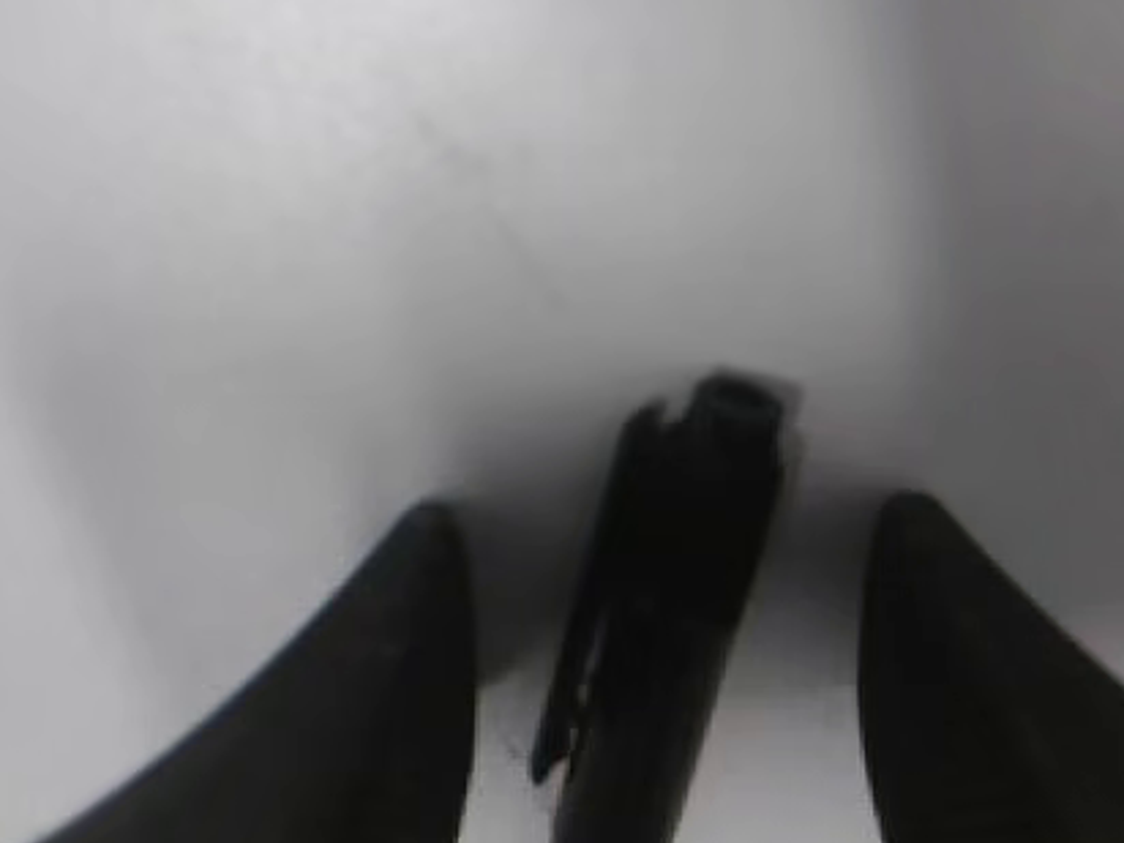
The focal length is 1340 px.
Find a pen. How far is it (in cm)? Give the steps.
Pixel: (642, 762)
Endpoints: (553, 681), (706, 730)
Apparent span = sqrt((706 - 553)^2 + (730 - 681)^2) = 161 px
True span: about 1.4 cm
Distance = focal length * true span / apparent span = 1340 * 1.4 / 161 = 11.7 cm
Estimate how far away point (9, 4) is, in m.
0.097
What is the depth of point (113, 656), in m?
0.120
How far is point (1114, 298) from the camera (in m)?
0.108
